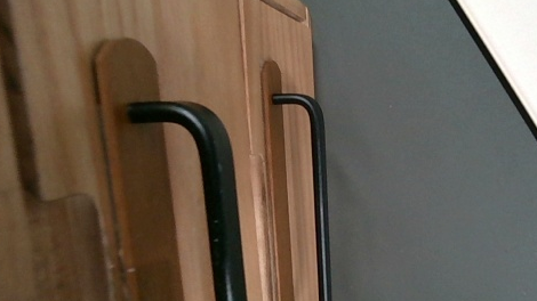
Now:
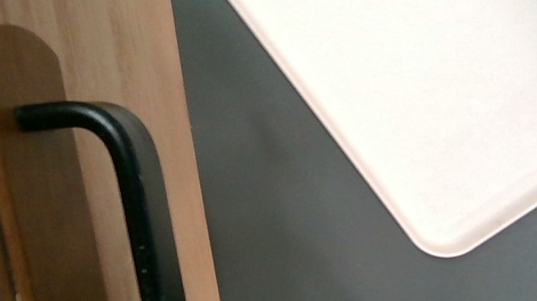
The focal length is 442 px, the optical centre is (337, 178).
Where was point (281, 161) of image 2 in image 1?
[474, 146]
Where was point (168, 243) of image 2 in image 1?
on the gripper
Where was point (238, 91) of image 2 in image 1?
[438, 75]
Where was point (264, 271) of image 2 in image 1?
[440, 253]
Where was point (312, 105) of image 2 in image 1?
[514, 93]
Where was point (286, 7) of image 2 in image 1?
out of view
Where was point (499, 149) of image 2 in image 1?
out of view
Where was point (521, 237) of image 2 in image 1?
out of view
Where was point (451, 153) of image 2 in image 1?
out of view
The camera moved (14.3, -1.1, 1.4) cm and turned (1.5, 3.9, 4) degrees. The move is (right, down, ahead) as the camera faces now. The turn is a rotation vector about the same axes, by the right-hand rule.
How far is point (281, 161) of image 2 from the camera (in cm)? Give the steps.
In image 1: (474, 146)
Lens distortion: small
Corrected for the turn = (474, 146) rotated by (-1.5, -3.9, -4) degrees = (439, 150)
Shift in x = 439 - 281 = 158 px
Pixels from centre = 439 - 337 = 102 px
Depth = (focal length * move right - pixels from centre * move ahead) / shift = (442 * 14.3 - 102 * 1.4) / 158 = (6320.6 - 142.8) / 158 = 6177.8 / 158 = 39.1 cm
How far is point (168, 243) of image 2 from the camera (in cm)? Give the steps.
In image 1: it moves with the camera, so can't triangulate
Depth ~ 11.8 cm
